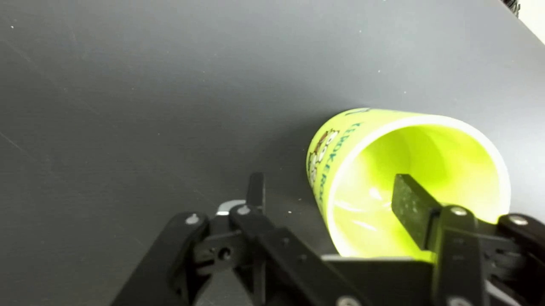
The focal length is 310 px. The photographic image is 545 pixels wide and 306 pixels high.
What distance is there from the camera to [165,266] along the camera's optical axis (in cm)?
8.9

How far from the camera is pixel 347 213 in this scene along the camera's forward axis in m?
0.233

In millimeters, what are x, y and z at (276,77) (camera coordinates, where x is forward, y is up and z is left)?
(227, 56, -2)

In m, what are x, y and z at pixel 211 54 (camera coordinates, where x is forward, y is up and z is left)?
(0.223, 0.072, 0.044)

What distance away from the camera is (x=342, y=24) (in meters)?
0.220

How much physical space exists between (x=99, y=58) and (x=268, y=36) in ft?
0.397

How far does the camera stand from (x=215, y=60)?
0.224m

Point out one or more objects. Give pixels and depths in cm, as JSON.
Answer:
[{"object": "lime mug", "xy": [419, 157], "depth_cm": 20.7}, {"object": "desk", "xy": [149, 93], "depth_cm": 22.8}]

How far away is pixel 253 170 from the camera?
0.241 meters

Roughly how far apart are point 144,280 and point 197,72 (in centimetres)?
17.1

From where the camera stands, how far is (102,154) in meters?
0.236

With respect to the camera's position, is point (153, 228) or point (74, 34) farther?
point (153, 228)

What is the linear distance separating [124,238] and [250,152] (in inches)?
4.90

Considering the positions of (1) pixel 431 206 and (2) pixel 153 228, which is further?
(2) pixel 153 228

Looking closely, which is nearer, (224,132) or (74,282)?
(224,132)

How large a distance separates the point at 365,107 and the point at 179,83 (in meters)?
0.137

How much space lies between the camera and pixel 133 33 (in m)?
0.220

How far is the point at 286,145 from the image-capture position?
0.778 feet
